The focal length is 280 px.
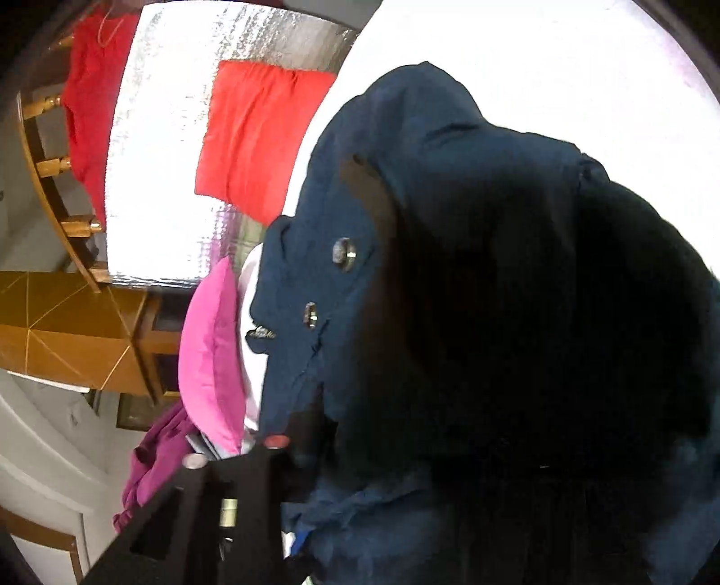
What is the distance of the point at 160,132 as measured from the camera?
1.584 ft

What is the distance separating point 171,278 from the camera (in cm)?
82.1

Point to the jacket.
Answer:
(473, 269)

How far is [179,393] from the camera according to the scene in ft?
3.094

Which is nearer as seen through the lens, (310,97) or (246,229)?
(310,97)

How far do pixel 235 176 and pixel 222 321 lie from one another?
0.377 m

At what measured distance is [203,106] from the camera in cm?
48.9

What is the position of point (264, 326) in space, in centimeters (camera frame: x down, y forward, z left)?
(1.3, 30.1, 11.5)

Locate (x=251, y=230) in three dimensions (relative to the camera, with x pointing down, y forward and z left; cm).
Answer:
(-28.3, 84.1, 38.3)

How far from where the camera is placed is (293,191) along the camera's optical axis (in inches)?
17.77

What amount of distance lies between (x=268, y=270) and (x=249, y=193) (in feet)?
1.340

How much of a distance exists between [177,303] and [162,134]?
619mm

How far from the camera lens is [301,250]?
23.7 centimetres

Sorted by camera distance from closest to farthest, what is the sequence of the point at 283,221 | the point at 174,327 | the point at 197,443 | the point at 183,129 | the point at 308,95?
the point at 283,221 < the point at 308,95 < the point at 183,129 < the point at 197,443 < the point at 174,327

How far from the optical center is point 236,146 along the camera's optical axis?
52.5 centimetres

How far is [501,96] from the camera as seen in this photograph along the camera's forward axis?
3.99 inches

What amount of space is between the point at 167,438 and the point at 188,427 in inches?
4.30

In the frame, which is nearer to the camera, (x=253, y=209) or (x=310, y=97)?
(x=310, y=97)
